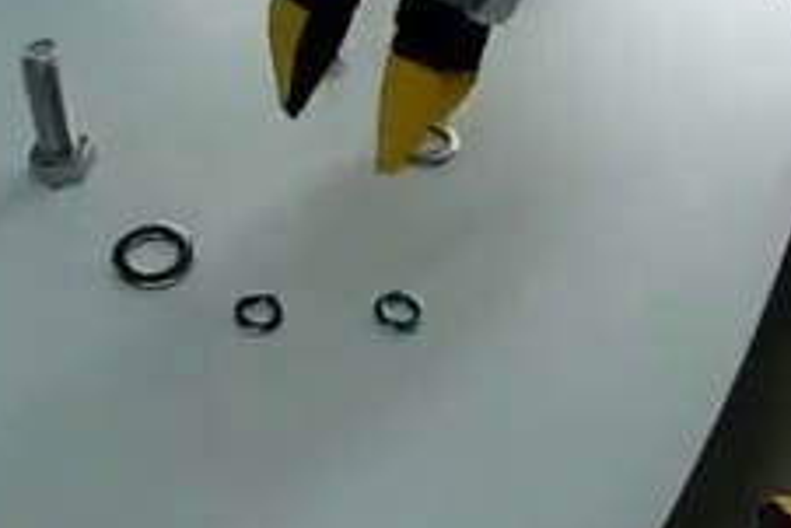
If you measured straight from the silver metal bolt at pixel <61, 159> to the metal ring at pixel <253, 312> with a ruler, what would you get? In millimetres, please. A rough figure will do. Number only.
124

